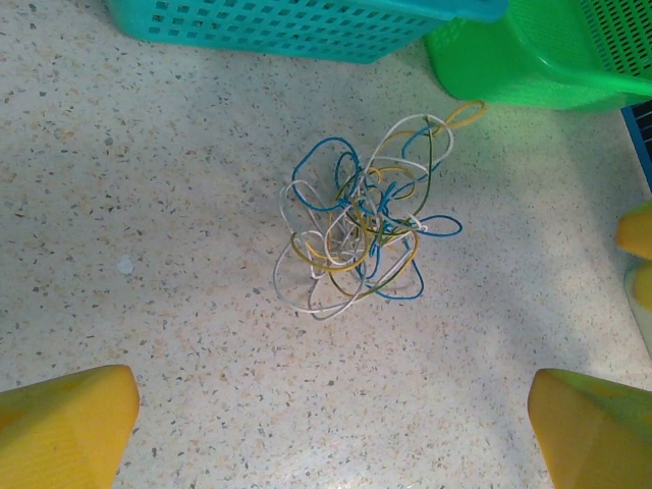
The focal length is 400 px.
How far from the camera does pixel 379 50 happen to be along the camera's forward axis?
0.30m

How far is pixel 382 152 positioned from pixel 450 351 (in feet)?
0.53

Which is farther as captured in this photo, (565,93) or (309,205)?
(565,93)

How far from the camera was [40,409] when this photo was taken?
0.07m

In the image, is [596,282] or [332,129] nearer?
[332,129]

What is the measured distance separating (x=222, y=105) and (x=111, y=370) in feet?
0.69

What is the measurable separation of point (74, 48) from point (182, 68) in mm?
59

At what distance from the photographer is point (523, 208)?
386 mm

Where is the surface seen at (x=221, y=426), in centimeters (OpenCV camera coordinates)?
(-5.6, 9.8, 21.1)

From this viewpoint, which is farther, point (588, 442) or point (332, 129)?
point (332, 129)

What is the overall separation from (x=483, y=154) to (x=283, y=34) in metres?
0.22

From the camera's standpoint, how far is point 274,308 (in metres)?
0.24

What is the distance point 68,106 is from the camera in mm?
213

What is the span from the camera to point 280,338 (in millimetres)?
239

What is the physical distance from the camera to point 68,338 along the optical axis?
0.619 ft

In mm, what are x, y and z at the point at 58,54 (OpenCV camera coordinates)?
(-148, -105, 217)

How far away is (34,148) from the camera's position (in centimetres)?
20.1

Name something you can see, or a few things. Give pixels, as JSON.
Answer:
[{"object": "cables", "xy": [362, 229]}]
